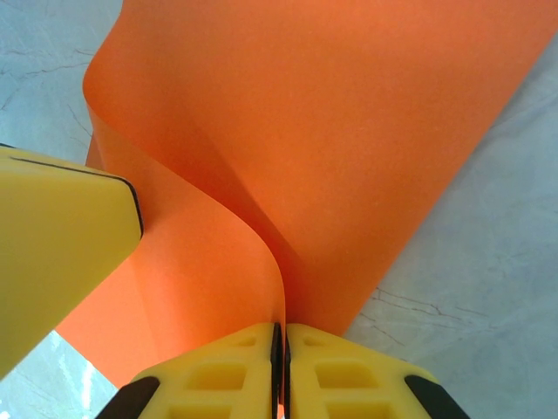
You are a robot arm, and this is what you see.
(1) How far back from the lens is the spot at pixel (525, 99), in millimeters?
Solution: About 61 mm
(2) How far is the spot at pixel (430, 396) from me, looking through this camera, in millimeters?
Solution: About 56 mm
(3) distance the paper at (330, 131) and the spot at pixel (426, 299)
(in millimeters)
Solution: About 43 mm
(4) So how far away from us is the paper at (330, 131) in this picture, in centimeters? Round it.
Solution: About 7 cm
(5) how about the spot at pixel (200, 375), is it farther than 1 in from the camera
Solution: Yes
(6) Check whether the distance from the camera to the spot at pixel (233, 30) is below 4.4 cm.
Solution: No
